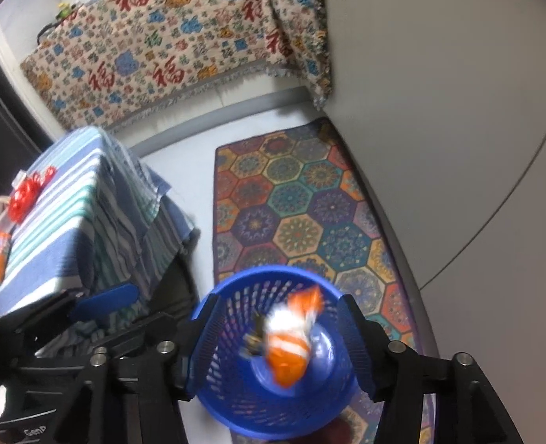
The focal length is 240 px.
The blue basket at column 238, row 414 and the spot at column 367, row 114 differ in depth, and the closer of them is the blue basket at column 238, row 414.
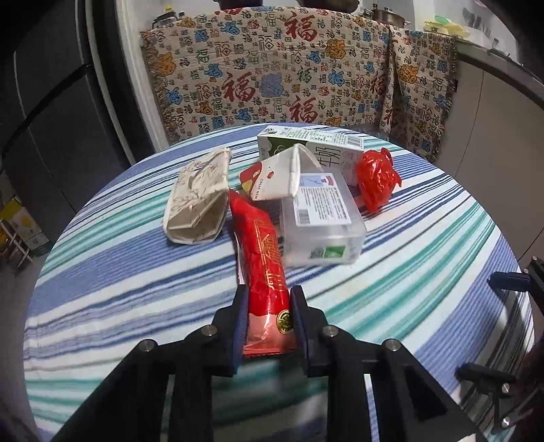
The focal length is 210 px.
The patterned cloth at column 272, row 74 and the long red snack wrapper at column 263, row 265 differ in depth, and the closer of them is the long red snack wrapper.
